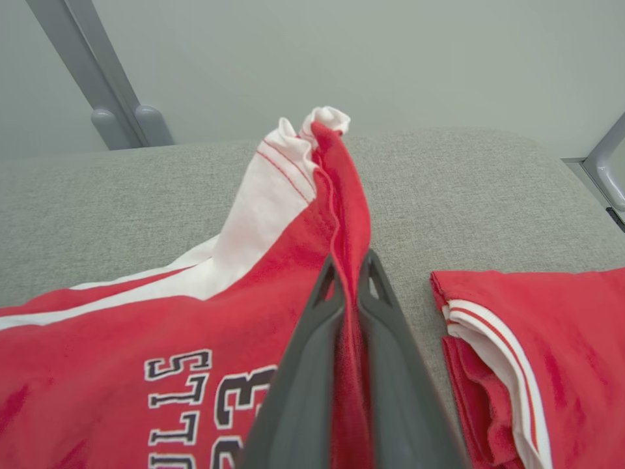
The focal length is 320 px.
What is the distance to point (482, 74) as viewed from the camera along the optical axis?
54.2 cm

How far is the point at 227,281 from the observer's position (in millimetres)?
182

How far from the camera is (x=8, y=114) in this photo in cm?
52.3

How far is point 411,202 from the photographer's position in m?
0.26

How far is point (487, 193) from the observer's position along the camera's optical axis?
26.9 cm

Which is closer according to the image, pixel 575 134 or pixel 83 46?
pixel 83 46

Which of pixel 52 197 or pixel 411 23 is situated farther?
pixel 411 23

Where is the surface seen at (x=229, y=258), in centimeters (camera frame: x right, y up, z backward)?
(-4.5, -1.4, -18.3)

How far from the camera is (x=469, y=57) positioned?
0.52 m

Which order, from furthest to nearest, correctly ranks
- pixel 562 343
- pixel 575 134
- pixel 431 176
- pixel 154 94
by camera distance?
pixel 575 134
pixel 154 94
pixel 431 176
pixel 562 343

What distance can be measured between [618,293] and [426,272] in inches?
4.69

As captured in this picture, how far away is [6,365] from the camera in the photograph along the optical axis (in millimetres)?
162

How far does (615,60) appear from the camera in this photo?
1.761ft

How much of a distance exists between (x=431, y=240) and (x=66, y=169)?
0.31m

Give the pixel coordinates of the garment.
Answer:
[118,352]

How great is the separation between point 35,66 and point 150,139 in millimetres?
175

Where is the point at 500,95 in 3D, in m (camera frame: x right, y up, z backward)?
(0.358, 0.265, -0.581)

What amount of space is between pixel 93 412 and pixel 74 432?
10 millimetres
